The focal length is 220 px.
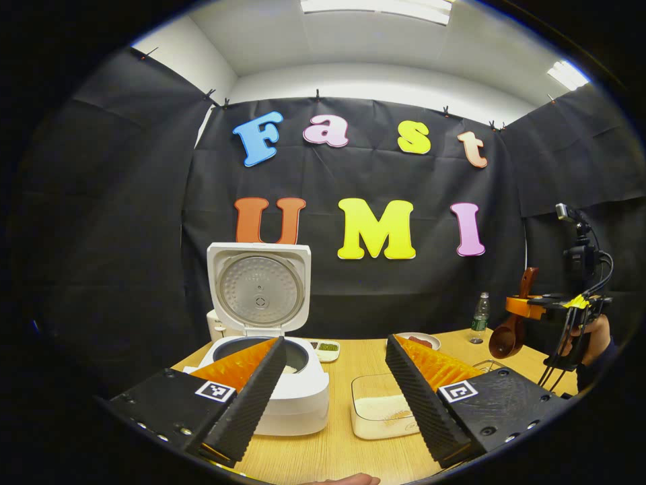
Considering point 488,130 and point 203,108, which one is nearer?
point 203,108

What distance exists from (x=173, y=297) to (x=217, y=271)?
1.868ft

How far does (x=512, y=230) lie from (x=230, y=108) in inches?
72.17

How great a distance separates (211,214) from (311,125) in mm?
708

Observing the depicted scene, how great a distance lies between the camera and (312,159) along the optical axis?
3.166ft

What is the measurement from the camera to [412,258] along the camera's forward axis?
90.7 centimetres

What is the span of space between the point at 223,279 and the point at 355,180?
761 mm

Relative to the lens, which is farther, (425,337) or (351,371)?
(425,337)

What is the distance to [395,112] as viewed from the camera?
0.973 m

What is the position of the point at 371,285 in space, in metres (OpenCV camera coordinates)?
(0.210, 0.214, 0.894)

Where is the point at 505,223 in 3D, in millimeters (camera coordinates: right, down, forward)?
(1011, -131, 870)

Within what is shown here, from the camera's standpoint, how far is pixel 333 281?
899 millimetres

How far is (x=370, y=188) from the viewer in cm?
95.1

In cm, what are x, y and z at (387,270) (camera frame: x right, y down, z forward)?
(28.4, 14.0, 90.2)

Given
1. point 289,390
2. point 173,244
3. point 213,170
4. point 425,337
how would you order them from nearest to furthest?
point 289,390 < point 425,337 < point 173,244 < point 213,170

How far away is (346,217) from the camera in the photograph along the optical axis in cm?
94.0

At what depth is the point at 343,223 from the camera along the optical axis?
36.90 inches

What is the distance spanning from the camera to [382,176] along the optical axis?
37.62 inches

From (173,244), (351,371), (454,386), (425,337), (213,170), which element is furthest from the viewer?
(213,170)

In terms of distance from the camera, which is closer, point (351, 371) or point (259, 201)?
point (351, 371)

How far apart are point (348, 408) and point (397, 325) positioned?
605 mm

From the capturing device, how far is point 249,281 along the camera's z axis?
0.458 metres

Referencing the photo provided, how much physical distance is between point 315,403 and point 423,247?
2.867 feet
